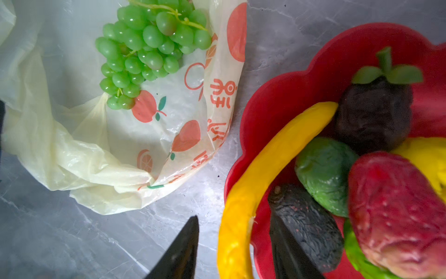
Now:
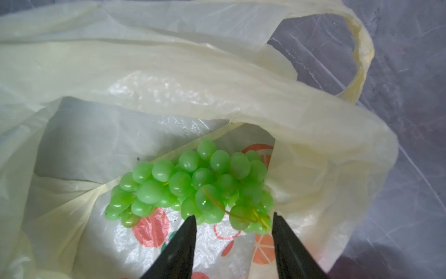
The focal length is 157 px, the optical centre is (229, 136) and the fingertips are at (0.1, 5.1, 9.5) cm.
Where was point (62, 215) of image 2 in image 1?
[89, 122]
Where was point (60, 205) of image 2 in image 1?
[85, 116]
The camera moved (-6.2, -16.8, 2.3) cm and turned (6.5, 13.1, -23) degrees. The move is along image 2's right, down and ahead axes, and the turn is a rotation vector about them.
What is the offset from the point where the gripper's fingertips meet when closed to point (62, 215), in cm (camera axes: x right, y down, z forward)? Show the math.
In image 1: (89, 122)
Lens distortion: small
With the camera's turn undone = (89, 122) rotated by (-6.5, -13.1, 23) degrees = (33, 63)
Shift in y = 63 - 215 = -152 px
Pixels from centre = 63 - 136 = -73 px
Depth = (focal length * move down - pixels from centre * move ahead) / shift = (157 * (-16.8) - (-73) * 2.3) / (-152) = (-2637.6 - (-167.9)) / (-152) = -2469.7 / (-152) = 16.2 cm
Right of the camera ≈ -17.4 cm
Down from the camera ≈ 7.6 cm
From the fingertips = (right, down, depth) - fingertips = (-17.4, 7.6, 16.2) - (0.1, 5.1, 9.5) = (-17.5, 2.5, 6.7) cm
Between the fingers? no
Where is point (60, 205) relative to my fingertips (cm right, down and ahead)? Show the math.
In image 1: (85, 116)
Lens distortion: small
With the camera's turn undone = (85, 116) rotated by (-6.5, -13.1, 23) degrees = (31, 55)
Shift in y = 55 - 205 = -150 px
Pixels from centre = 55 - 136 = -81 px
Depth = (focal length * move down - pixels from centre * move ahead) / shift = (157 * (-16.8) - (-81) * 2.3) / (-150) = (-2637.6 - (-186.3)) / (-150) = -2451.3 / (-150) = 16.3 cm
Right of the camera ≈ -17.6 cm
Down from the camera ≈ 6.7 cm
From the fingertips = (right, down, depth) - fingertips = (-17.6, 6.7, 16.3) - (0.1, 5.1, 9.5) = (-17.7, 1.6, 6.8) cm
Between the fingers? no
